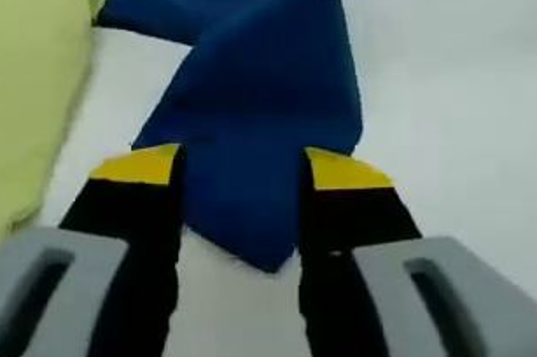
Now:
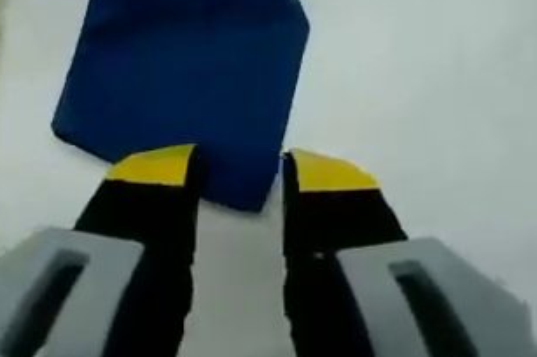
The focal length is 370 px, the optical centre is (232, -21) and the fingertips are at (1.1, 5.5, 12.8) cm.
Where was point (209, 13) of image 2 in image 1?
[281, 102]
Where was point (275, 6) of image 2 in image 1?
[337, 110]
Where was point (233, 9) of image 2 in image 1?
[302, 103]
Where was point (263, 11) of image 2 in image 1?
[327, 108]
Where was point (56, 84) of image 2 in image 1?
[132, 131]
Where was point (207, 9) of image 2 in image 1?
[280, 99]
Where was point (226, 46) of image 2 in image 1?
[289, 134]
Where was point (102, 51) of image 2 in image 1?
[181, 117]
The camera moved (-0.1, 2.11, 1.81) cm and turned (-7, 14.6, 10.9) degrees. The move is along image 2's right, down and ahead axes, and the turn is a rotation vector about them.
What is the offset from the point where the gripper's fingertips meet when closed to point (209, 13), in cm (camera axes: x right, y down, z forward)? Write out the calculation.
In image 1: (281, 102)
Lens distortion: too large to triangulate
Depth by eye: about 15.5 cm
Right of the camera = (x - centre x) * depth / focal length = (209 - 232) * 15.5 / 370 = -1.0 cm
Down from the camera = (y - centre y) * depth / focal length = (13 - (-21)) * 15.5 / 370 = 1.4 cm
From the fingertips = (right, down, depth) - fingertips = (-1.0, 1.4, 15.5) - (1.1, 5.5, 12.8) = (-2.1, -4.1, 2.7) cm
If I closed now, would that point be between the fingertips? no
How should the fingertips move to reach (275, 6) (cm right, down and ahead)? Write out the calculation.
In image 1: (337, 110)
Lens distortion: too large to triangulate
Depth by eye: about 15.6 cm
Right of the camera = (x - centre x) * depth / focal length = (275 - 232) * 15.6 / 370 = 1.8 cm
Down from the camera = (y - centre y) * depth / focal length = (6 - (-21)) * 15.6 / 370 = 1.1 cm
From the fingertips = (right, down, depth) - fingertips = (1.8, 1.1, 15.6) - (1.1, 5.5, 12.8) = (0.7, -4.4, 2.8) cm
If I closed now, would that point be between the fingertips? no
